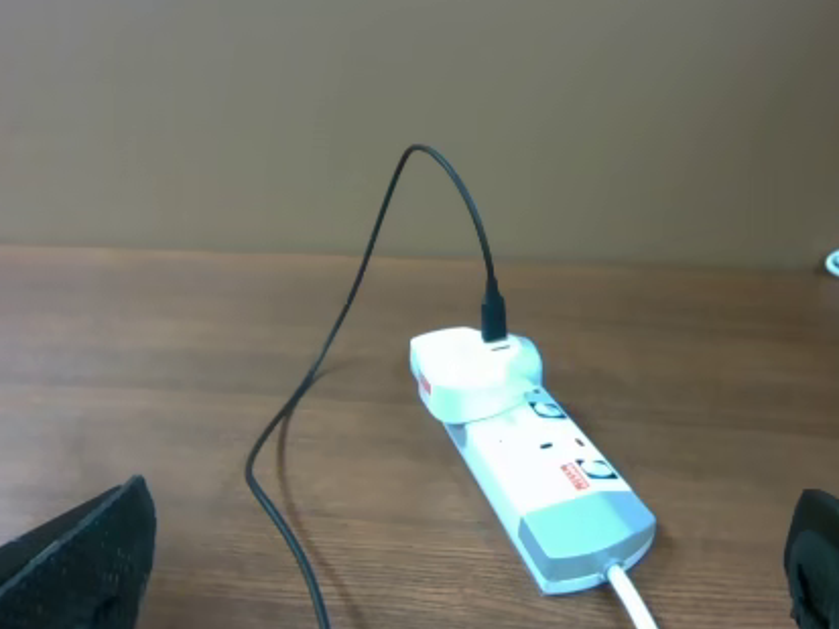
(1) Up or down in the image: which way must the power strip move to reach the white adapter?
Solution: up
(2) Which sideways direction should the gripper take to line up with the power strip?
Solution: right
